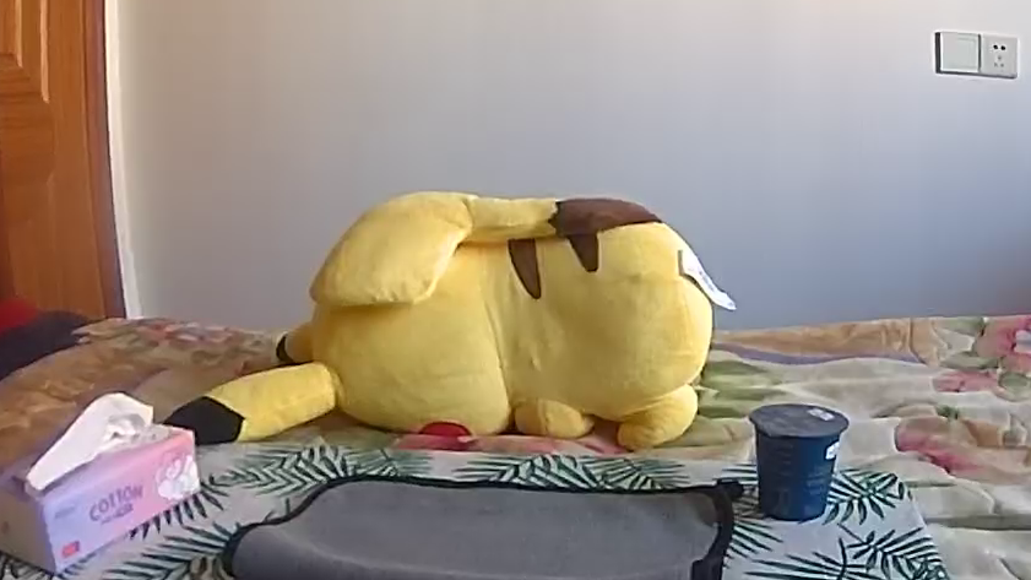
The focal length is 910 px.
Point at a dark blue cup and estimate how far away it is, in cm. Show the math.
Position in the image: (797, 439)
Endpoints: (798, 404), (798, 520)
Size in the image = 520 - 404 = 116 px
True size: about 7.9 cm
Depth = focal length * true size / size in the image = 910 * 7.9 / 116 = 62.0 cm
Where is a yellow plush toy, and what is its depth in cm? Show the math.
Position in the image: (552, 318)
Endpoints: (449, 422), (452, 194)
Size in the image = sqrt((452 - 449)^2 + (422 - 194)^2) = 228 px
True size: about 21.1 cm
Depth = focal length * true size / size in the image = 910 * 21.1 / 228 = 84.2 cm
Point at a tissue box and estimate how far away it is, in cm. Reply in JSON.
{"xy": [48, 529], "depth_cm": 49.1}
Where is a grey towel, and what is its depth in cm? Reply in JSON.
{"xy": [464, 551], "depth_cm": 53.9}
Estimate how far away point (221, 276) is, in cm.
191.2
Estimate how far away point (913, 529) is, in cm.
59.0
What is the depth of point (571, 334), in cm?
79.7
